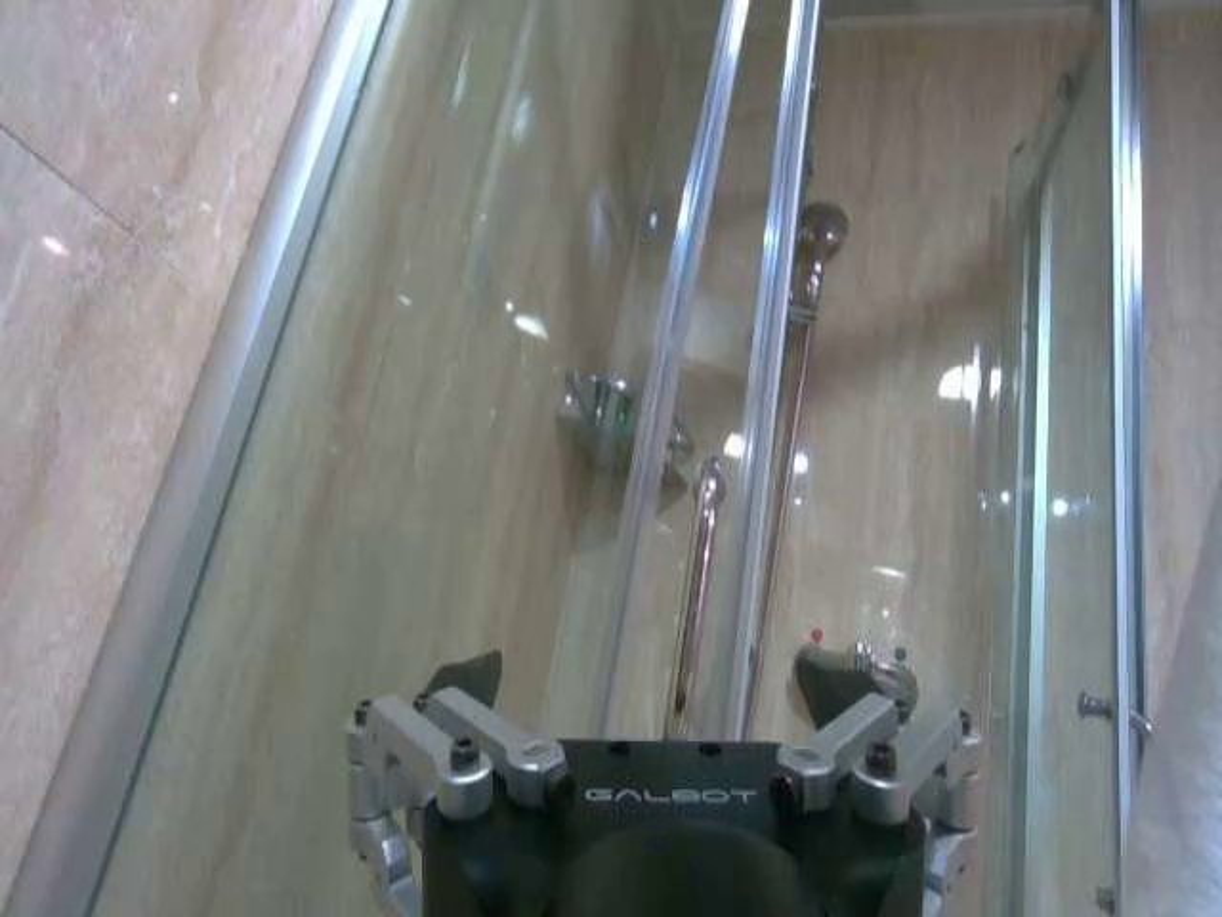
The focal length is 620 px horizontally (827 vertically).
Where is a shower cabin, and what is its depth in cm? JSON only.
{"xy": [673, 362], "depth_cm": 42.0}
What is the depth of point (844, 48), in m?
1.41
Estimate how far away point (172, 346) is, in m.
0.48
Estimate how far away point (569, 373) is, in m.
1.12
